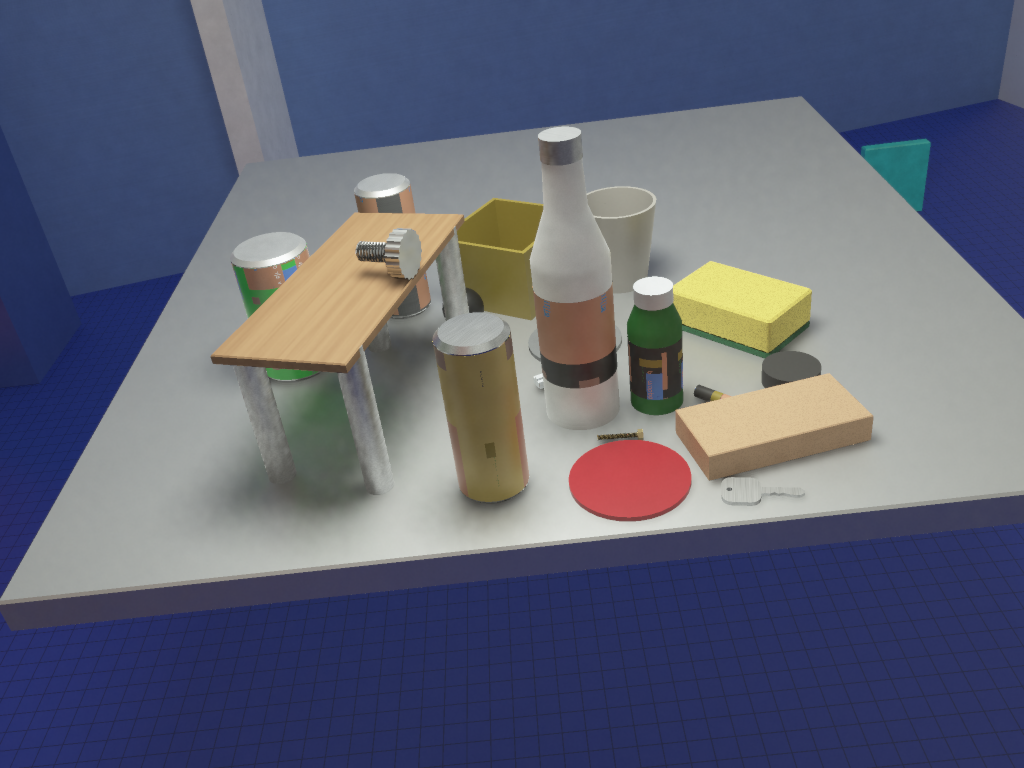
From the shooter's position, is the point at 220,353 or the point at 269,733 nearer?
the point at 220,353

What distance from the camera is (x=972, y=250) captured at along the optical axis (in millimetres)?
2851

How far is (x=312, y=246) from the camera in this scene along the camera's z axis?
1122mm

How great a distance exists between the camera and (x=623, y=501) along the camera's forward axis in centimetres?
67.6

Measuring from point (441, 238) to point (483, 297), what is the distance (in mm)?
150

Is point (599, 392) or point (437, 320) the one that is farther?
point (437, 320)

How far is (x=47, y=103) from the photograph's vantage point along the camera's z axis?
296.9 cm

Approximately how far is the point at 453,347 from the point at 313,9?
107.98 inches

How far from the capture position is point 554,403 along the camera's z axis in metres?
0.758

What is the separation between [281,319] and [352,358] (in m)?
0.088

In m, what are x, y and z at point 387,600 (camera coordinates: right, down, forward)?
(-0.248, 0.432, 1.909)

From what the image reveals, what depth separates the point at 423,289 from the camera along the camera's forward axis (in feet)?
3.087

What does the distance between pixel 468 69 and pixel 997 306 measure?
8.801 ft

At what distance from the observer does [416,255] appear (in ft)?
2.415

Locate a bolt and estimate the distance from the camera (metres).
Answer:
(394, 253), 0.711 metres

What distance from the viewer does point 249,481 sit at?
0.752 m

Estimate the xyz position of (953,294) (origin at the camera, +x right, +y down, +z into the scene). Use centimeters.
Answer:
(40.1, -8.1, 87.0)

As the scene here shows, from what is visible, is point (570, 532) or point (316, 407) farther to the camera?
point (316, 407)
